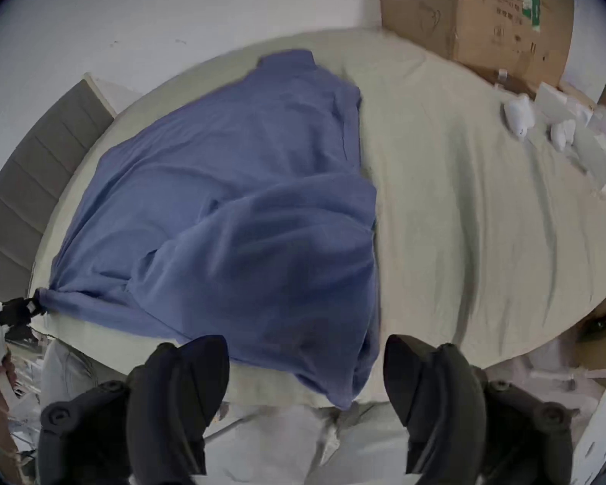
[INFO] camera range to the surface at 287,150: 23 centimetres
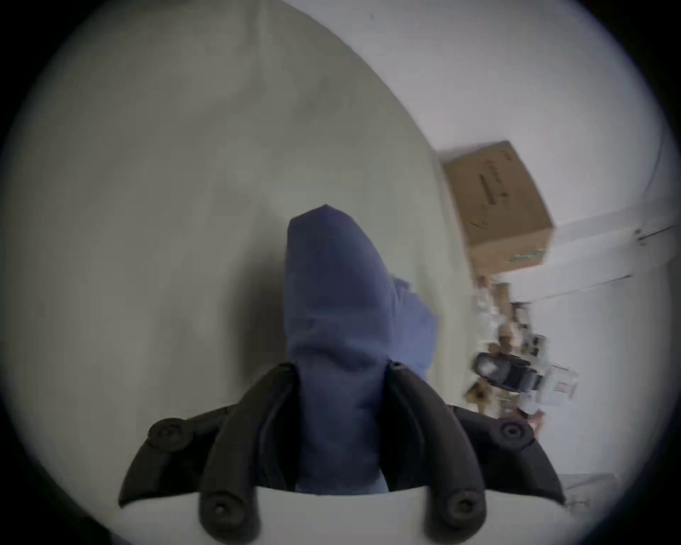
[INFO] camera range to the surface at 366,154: 28 centimetres
